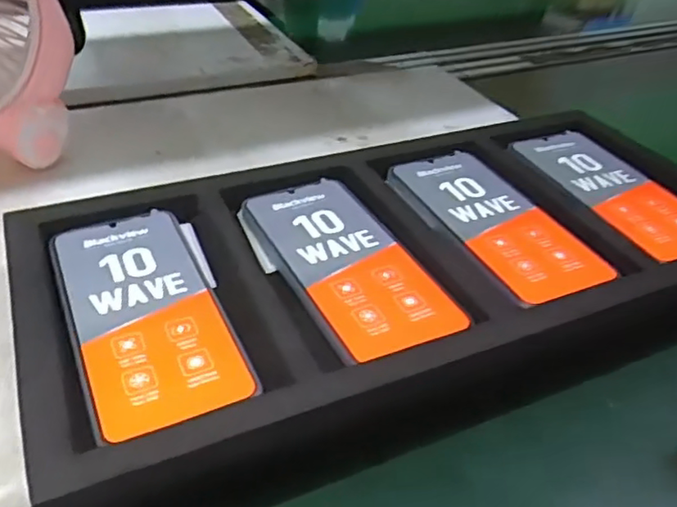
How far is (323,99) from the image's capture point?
2.308 ft

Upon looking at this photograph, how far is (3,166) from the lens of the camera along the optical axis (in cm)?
54.8

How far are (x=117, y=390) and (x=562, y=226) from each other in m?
0.309

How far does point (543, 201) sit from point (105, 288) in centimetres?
30.7

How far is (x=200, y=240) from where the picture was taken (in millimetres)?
409

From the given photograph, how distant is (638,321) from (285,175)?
0.832 ft

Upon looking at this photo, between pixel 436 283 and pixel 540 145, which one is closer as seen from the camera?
pixel 436 283

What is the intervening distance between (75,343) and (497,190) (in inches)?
12.05

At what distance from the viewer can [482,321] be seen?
0.335 m

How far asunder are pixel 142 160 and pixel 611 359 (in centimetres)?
43.0

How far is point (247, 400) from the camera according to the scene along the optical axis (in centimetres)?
29.0

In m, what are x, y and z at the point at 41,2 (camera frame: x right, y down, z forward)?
(-0.243, -0.206, 0.495)

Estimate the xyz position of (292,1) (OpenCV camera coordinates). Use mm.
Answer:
(-91, -498, 1209)

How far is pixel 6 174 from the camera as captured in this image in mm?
537

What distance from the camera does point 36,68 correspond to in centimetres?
51.0

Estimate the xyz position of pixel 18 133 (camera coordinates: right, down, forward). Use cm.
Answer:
(-27.2, -10.2, 51.5)

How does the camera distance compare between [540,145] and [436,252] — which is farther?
[540,145]

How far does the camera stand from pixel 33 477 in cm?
24.5

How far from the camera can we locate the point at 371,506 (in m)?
0.329

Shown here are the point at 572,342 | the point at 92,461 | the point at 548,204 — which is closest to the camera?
the point at 92,461

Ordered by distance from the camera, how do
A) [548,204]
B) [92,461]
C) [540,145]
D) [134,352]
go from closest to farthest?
[92,461] < [134,352] < [548,204] < [540,145]

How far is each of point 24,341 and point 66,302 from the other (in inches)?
1.43
